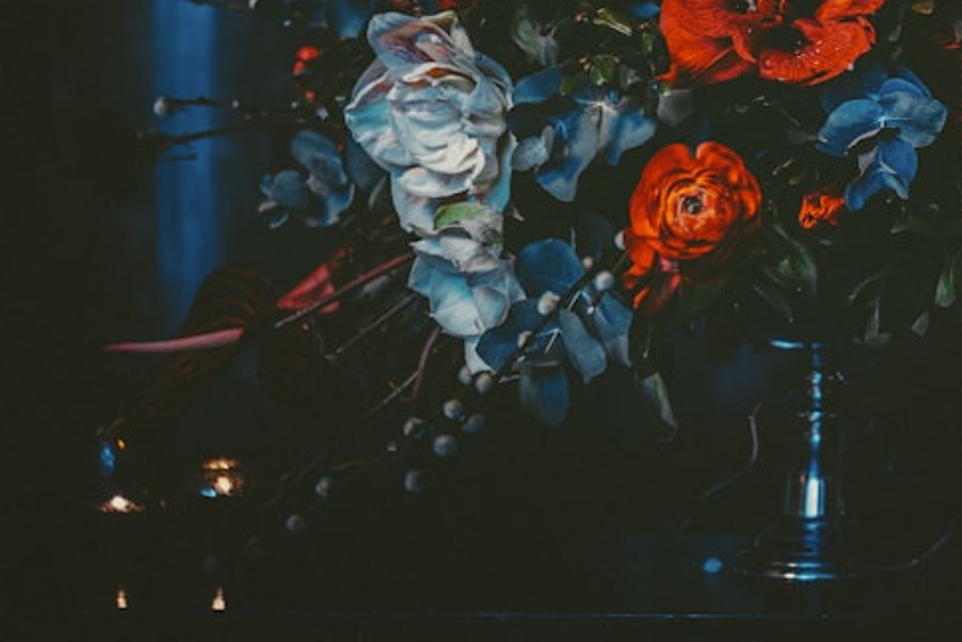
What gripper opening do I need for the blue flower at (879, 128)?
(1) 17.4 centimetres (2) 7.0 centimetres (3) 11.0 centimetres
(2) 7.0 centimetres
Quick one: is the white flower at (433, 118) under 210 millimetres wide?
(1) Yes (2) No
(1) Yes
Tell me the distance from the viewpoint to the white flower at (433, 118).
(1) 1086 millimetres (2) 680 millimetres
(1) 1086 millimetres
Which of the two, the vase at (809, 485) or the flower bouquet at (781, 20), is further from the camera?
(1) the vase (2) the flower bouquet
(1) the vase
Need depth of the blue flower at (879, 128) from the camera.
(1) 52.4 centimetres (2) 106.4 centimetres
(2) 106.4 centimetres
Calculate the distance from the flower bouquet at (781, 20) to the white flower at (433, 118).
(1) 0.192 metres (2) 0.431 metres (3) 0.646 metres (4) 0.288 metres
(1) 0.192 metres
